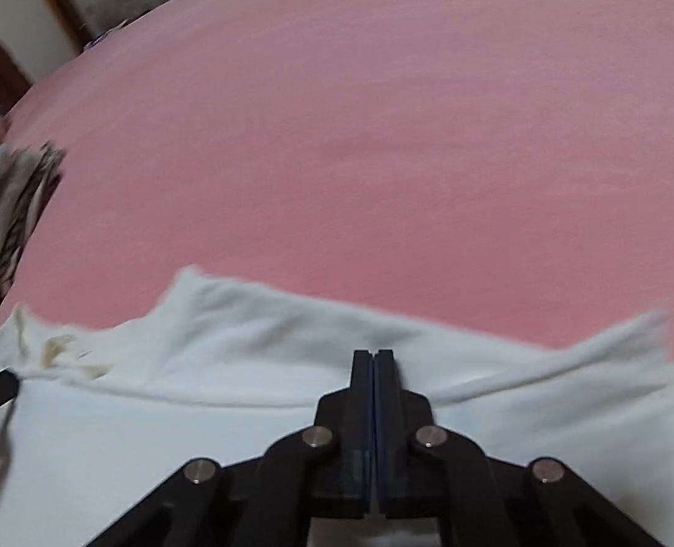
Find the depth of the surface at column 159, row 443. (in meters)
0.124 m
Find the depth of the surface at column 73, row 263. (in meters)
0.232 m
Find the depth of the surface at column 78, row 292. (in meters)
0.209 m
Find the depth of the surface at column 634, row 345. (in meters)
0.086 m
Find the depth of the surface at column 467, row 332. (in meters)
0.111 m
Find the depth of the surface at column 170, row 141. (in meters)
0.264 m
